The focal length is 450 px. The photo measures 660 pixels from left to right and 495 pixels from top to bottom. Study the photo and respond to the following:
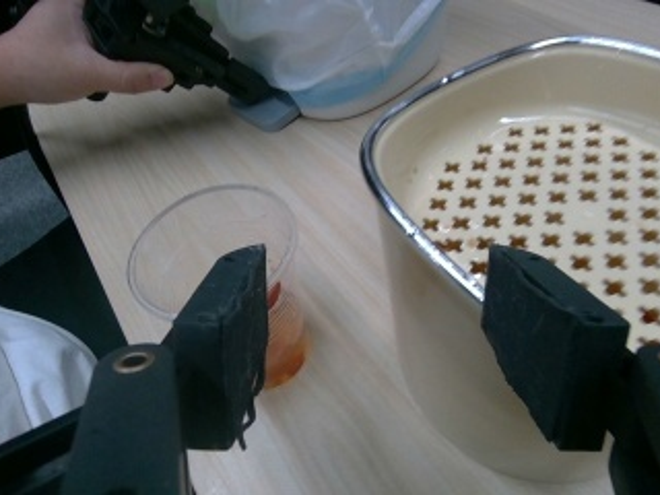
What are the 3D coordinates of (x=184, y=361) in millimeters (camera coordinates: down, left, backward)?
(18, 23, -71)

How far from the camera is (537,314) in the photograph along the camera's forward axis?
0.256 ft

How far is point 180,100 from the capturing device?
43.4cm

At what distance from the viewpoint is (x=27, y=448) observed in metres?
0.063

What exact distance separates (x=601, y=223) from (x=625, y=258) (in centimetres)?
1.6

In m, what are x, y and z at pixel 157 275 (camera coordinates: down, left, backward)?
(0.012, 0.077, -0.200)

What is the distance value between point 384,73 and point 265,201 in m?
0.198

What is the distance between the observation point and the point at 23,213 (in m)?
1.277

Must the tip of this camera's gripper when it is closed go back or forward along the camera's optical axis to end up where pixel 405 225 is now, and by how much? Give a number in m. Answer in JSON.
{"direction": "forward", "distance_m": 0.023}

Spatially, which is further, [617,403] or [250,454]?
[250,454]

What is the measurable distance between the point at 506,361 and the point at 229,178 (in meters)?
0.297

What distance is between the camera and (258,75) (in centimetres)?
37.7

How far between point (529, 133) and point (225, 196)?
13.8cm

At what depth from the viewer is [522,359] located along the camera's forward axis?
83 mm

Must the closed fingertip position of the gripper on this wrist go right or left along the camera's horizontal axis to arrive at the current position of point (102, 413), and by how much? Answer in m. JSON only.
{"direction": "left", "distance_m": 0.039}

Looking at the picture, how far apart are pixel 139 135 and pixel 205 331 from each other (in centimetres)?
38.5

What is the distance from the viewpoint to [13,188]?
1350mm

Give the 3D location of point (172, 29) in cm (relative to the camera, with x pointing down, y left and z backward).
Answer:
(-15.6, 11.3, -32.2)

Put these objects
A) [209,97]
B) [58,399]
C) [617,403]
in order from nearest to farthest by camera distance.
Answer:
[617,403] → [58,399] → [209,97]

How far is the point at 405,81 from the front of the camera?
1.285ft

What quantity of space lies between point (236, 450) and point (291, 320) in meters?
0.071

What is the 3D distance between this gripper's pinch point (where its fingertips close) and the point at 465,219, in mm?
71

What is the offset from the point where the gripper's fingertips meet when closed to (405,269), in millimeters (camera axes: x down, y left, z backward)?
(-1, -15, -41)

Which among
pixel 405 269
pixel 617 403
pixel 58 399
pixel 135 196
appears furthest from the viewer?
pixel 135 196

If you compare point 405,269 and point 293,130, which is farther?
point 293,130

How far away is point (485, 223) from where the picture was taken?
167mm

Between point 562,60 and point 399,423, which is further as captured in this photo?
point 399,423
